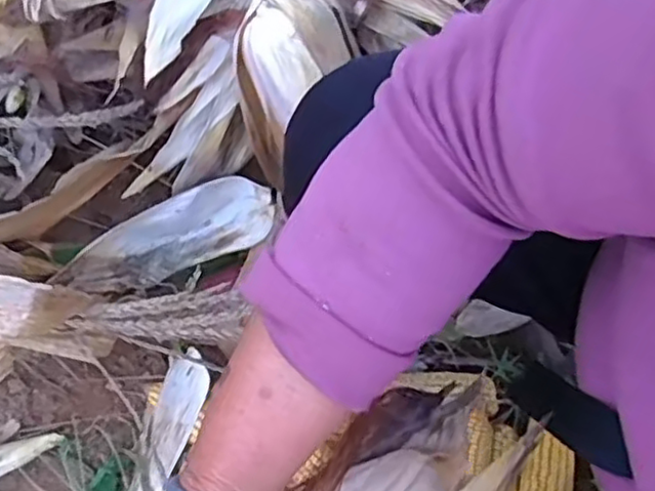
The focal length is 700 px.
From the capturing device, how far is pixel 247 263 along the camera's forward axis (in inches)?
27.42

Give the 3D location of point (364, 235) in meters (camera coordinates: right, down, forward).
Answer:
(0.016, -0.004, 0.307)

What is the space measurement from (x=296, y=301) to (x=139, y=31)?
0.379 metres

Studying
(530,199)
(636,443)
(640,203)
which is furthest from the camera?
(636,443)

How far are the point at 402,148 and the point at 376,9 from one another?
0.377 metres

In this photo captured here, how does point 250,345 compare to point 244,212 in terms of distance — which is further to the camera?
point 244,212

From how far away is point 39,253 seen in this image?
26.16 inches

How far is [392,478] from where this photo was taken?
1.250 ft

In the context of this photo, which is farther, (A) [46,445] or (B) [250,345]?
(A) [46,445]

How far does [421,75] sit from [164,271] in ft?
1.569

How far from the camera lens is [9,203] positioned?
67.7cm

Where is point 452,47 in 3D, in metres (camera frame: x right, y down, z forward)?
(0.052, -0.083, 0.297)

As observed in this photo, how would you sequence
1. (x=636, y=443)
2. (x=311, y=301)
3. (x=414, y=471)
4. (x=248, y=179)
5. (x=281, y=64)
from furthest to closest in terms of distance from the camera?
(x=248, y=179), (x=281, y=64), (x=414, y=471), (x=636, y=443), (x=311, y=301)

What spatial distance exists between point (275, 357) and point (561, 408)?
190mm

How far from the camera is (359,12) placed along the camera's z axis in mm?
630

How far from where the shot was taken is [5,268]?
0.641 m

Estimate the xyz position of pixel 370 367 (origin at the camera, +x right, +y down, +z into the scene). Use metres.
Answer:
(0.019, 0.054, 0.312)

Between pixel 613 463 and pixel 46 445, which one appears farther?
pixel 46 445

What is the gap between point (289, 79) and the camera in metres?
0.595

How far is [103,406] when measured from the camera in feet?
2.509

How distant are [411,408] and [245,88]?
1.135ft

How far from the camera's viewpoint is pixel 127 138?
69.8 cm

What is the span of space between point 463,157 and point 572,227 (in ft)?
0.165
